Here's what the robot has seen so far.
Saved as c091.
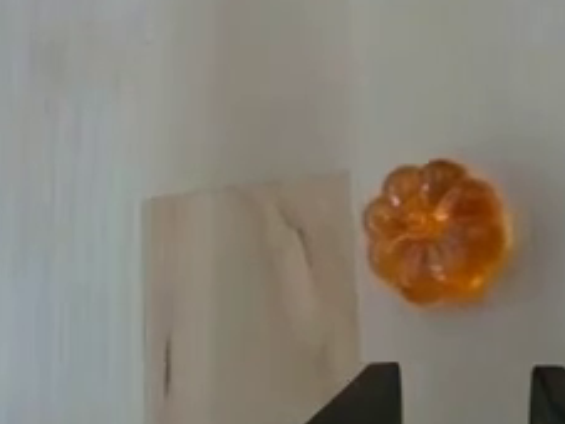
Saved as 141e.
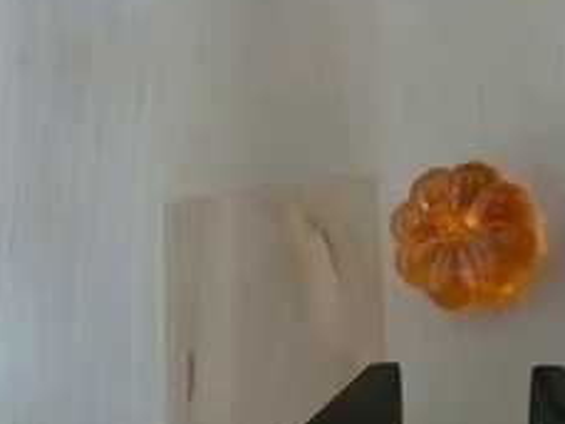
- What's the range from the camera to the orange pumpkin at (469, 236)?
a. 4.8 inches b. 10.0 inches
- a
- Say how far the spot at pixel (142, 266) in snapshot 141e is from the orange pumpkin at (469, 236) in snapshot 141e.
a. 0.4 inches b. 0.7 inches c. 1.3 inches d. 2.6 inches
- d
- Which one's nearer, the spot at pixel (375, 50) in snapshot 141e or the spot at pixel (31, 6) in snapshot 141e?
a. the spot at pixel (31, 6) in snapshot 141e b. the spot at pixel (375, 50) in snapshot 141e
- b
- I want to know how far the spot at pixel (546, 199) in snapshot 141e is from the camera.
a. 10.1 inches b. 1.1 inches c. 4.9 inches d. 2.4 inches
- c
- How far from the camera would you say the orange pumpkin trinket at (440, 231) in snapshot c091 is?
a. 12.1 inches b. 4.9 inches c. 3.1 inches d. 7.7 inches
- b
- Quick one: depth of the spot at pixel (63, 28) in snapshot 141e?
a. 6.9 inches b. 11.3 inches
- a
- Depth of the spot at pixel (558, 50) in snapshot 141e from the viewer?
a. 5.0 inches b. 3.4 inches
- a
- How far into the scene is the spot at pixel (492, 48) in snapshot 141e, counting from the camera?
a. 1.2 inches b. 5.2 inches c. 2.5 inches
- b
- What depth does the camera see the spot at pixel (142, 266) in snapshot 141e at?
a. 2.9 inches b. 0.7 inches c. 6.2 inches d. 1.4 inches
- c
